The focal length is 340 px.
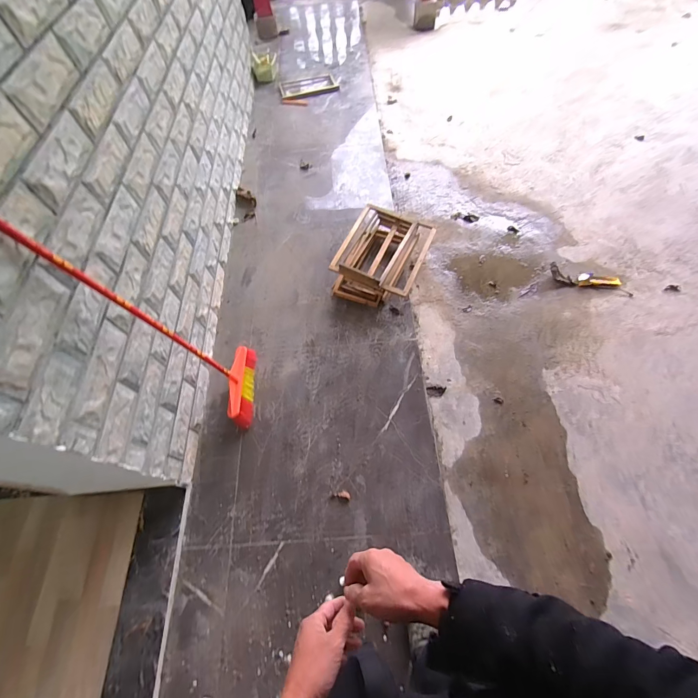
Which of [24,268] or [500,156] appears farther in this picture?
[500,156]

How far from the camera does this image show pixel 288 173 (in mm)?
2267

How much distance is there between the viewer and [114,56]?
1.128 m

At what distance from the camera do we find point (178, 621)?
1155 mm

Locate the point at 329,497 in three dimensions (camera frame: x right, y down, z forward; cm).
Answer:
(-7.4, 57.0, 130.0)

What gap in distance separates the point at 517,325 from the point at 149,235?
5.376 feet

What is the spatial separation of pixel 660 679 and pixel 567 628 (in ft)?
0.218

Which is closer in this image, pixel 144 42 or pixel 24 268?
pixel 24 268

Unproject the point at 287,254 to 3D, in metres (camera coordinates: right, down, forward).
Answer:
(-0.347, -0.532, 1.913)

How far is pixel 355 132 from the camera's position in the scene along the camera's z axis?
2464 mm

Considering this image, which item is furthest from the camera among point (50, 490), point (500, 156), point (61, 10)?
point (500, 156)

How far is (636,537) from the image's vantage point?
1.250 metres

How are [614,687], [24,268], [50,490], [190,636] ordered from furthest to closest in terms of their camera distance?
[50,490] > [190,636] > [24,268] > [614,687]

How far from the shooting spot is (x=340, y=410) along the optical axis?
57.33 inches

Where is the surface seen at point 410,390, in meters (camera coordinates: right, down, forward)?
(0.266, 0.178, 1.470)

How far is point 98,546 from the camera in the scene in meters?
1.271

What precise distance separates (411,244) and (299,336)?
0.768 metres

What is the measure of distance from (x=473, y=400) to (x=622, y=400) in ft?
2.080

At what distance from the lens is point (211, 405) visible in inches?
59.23

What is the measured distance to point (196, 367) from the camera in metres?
1.478

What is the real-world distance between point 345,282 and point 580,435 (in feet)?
4.090

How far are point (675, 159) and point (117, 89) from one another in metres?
2.832

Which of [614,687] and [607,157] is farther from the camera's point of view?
[607,157]
